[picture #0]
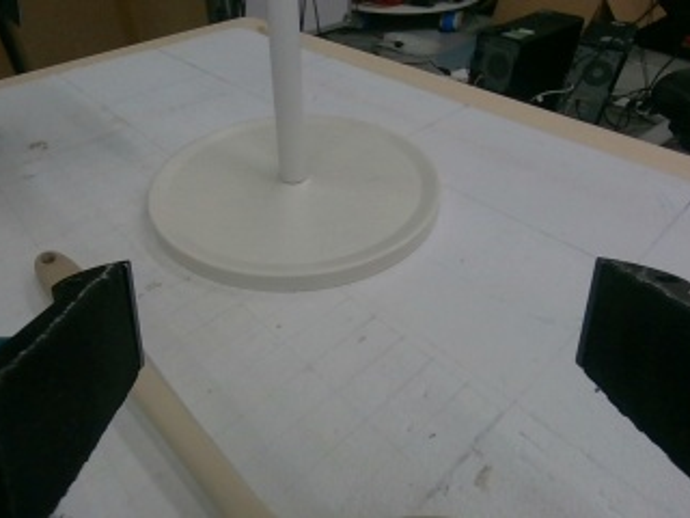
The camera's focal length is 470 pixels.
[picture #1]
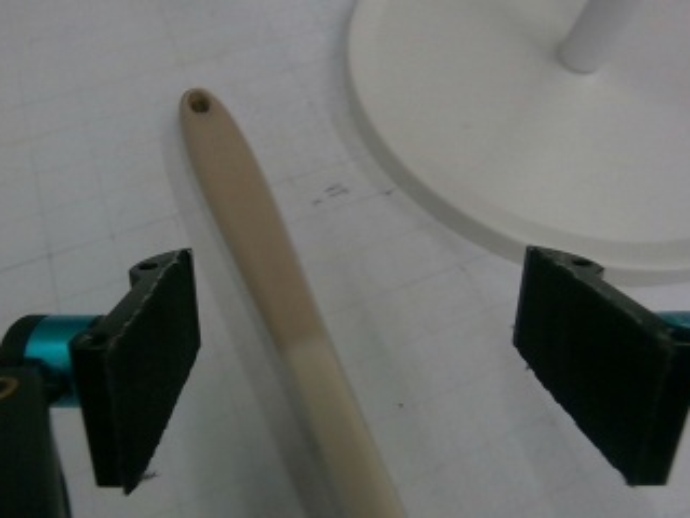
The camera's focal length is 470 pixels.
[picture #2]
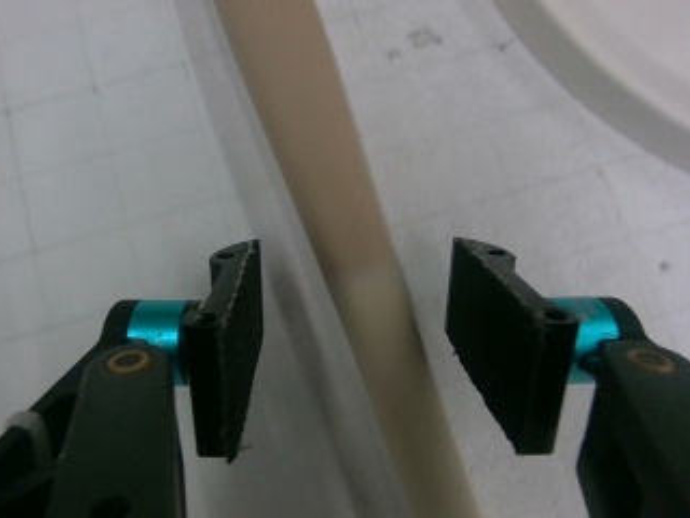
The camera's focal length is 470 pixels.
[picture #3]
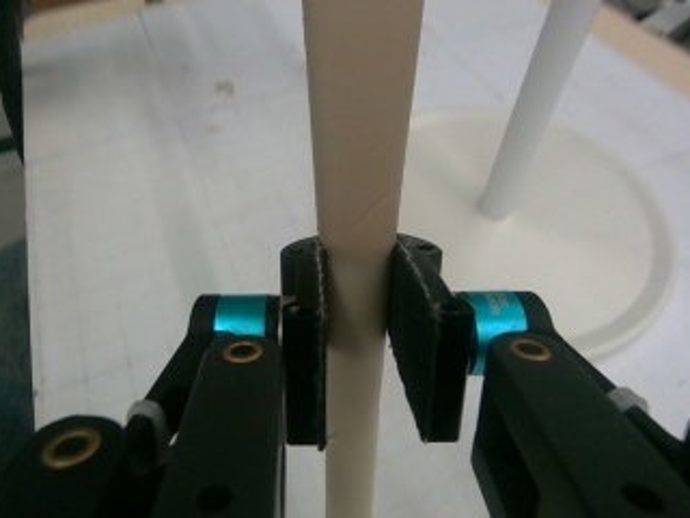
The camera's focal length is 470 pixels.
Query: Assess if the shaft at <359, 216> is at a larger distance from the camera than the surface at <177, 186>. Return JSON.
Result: {"result": false}
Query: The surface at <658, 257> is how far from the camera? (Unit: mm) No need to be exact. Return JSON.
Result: {"result_mm": 283}
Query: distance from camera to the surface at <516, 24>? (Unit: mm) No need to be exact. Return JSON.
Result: {"result_mm": 463}
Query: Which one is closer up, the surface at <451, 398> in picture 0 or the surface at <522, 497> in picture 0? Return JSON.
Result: {"result": "surface at <522, 497> in picture 0"}
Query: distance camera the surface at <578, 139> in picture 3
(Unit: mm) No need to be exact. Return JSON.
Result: {"result_mm": 343}
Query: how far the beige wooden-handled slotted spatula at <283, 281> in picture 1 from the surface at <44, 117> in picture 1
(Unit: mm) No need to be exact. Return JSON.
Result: {"result_mm": 135}
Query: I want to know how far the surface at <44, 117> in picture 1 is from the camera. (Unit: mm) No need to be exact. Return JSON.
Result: {"result_mm": 191}
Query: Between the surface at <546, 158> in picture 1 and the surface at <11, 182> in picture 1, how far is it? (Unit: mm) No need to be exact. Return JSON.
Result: {"result_mm": 212}
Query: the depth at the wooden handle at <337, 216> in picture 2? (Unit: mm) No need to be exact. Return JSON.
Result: {"result_mm": 113}
